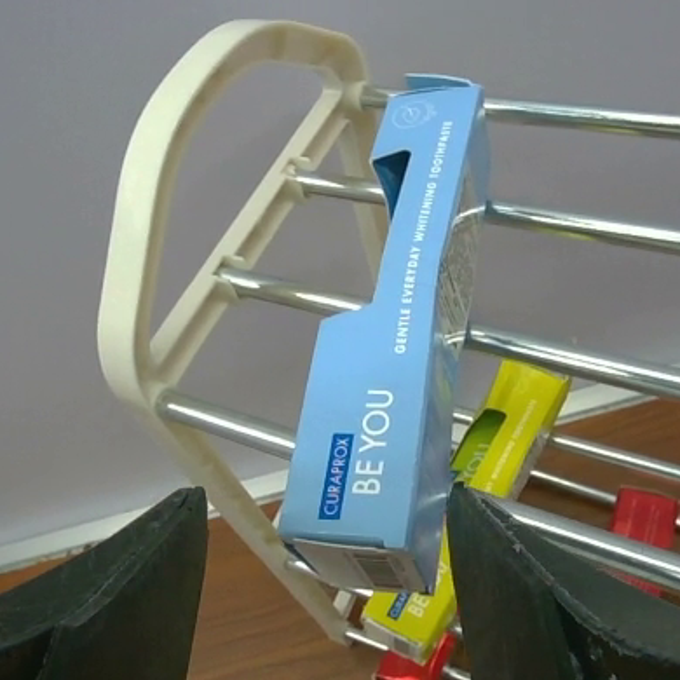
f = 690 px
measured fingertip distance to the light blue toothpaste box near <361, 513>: 1 centimetre
